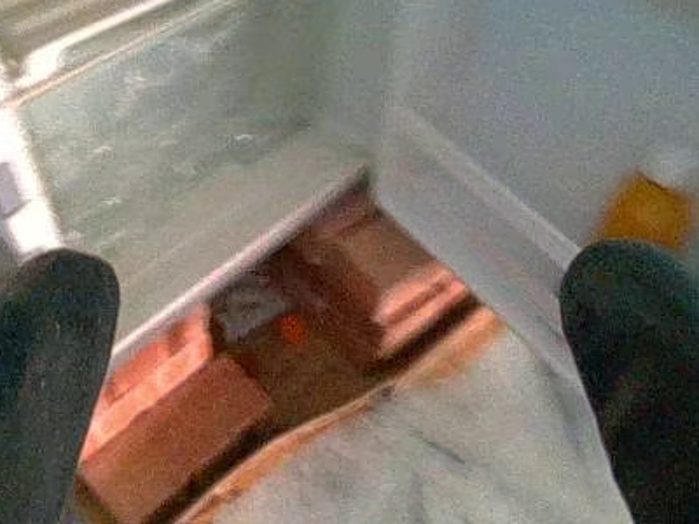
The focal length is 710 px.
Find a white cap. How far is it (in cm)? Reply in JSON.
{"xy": [668, 166], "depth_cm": 42.1}
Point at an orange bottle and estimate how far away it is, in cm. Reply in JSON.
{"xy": [652, 206], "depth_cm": 42.9}
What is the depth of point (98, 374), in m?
0.095
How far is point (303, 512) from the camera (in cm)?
79.0
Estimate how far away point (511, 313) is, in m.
0.614
